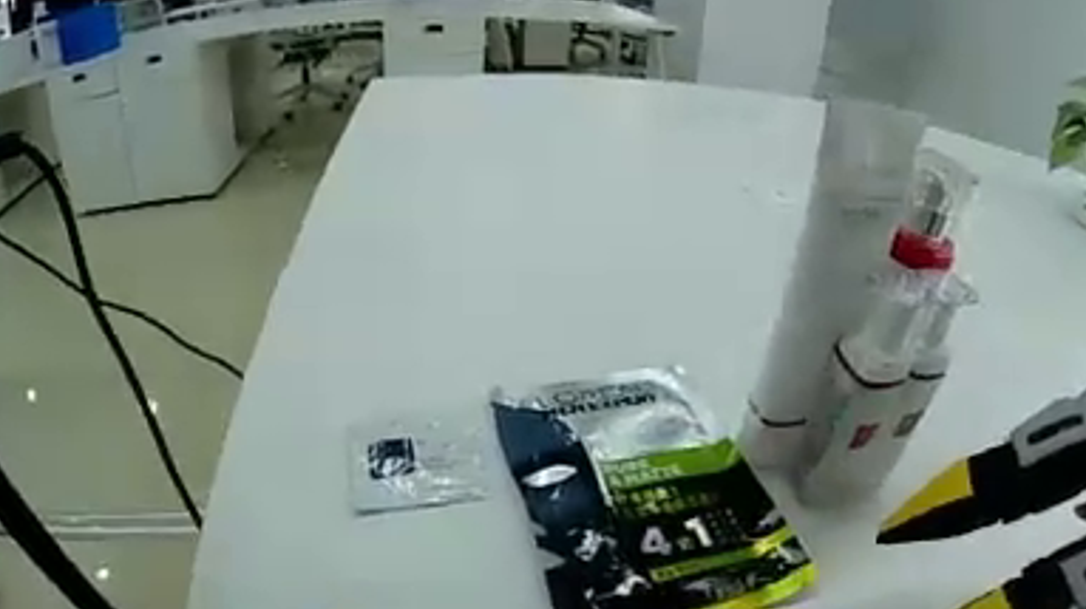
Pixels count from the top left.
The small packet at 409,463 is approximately 6.7 cm in width.
